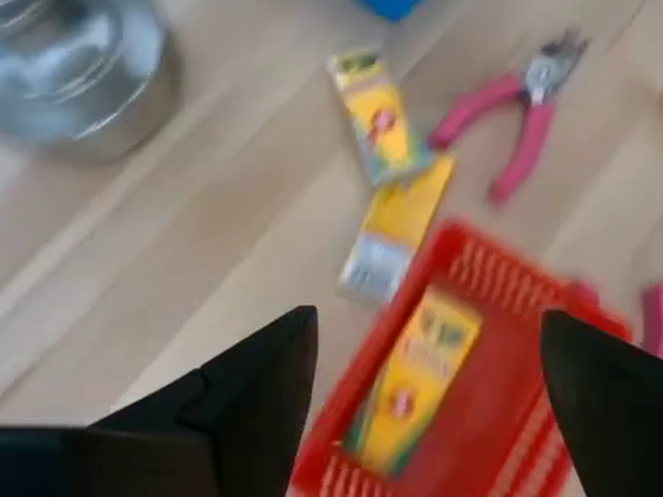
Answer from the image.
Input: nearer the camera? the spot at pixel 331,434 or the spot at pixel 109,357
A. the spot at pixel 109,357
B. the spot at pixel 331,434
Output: B
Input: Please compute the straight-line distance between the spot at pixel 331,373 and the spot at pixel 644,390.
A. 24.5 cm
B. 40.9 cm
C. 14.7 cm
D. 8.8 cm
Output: A
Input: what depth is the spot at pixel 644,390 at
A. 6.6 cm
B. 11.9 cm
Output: A
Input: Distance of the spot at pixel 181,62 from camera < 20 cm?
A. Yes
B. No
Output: B
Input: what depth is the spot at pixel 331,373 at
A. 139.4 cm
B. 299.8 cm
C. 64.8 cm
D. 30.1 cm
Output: D
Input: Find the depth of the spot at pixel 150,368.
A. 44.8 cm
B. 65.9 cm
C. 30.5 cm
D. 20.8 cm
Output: C
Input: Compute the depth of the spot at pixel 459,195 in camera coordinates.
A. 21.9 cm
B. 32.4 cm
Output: B
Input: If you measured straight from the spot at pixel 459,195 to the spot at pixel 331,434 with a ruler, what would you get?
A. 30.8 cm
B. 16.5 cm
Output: B
